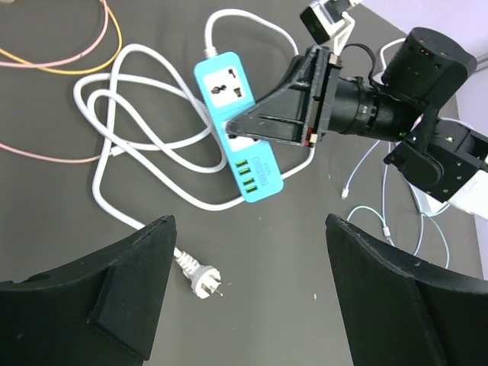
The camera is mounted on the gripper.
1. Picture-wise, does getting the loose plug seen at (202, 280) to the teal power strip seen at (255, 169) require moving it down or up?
up
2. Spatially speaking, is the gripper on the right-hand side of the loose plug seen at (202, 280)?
Yes
